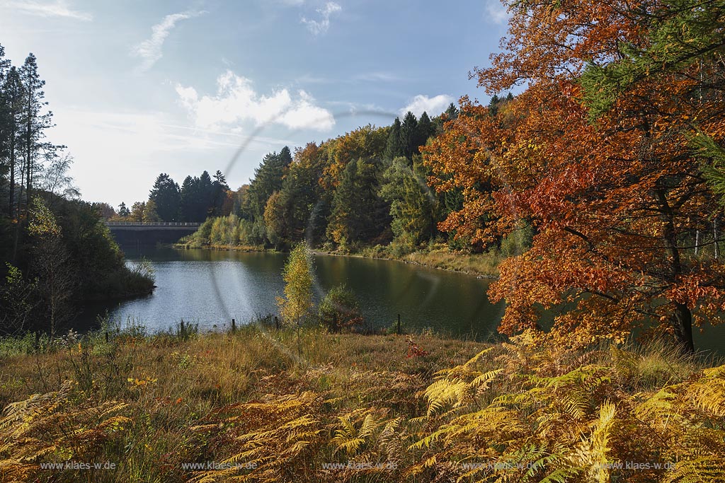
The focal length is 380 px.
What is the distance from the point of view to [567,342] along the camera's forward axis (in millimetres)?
7754

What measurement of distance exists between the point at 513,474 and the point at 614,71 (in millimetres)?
6094

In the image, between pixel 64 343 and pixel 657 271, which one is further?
pixel 64 343

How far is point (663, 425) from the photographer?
2.98 m

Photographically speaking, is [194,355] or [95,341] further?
[95,341]

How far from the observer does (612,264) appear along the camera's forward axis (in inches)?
338

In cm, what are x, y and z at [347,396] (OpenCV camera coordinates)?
(-20, 216, 536)

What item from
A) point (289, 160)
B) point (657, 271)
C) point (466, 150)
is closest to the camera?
point (657, 271)

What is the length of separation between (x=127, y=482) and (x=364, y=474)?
2062mm

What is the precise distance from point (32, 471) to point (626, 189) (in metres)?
10.3

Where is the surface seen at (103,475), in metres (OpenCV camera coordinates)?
(-2.27, 2.06, 3.37)

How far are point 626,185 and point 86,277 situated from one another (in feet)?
121

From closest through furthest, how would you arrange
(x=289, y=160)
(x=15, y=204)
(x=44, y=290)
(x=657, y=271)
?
(x=657, y=271) < (x=44, y=290) < (x=15, y=204) < (x=289, y=160)

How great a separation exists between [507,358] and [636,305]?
5.65 m

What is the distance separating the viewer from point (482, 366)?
720 cm

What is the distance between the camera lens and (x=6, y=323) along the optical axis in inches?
842

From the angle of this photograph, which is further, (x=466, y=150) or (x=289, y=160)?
(x=289, y=160)

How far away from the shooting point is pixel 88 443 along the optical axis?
147 inches

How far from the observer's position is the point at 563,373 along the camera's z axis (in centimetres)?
408

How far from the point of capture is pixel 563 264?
8445 millimetres

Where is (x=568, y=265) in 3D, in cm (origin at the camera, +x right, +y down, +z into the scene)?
(438, 51, 817)

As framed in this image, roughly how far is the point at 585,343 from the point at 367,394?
531cm

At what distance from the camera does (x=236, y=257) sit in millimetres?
66000
